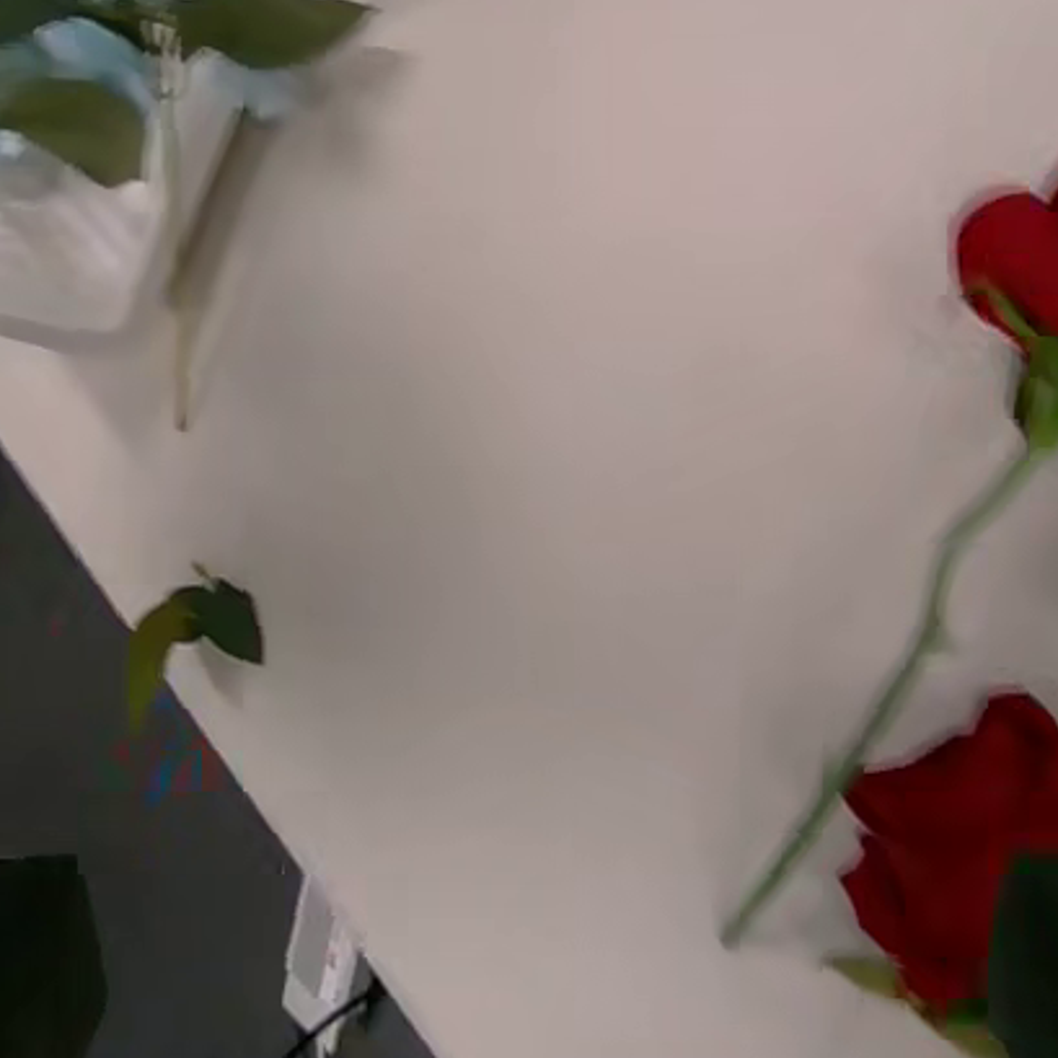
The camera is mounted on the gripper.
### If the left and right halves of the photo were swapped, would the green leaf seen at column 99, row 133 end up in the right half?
yes

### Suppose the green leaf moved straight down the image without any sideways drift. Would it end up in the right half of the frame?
no

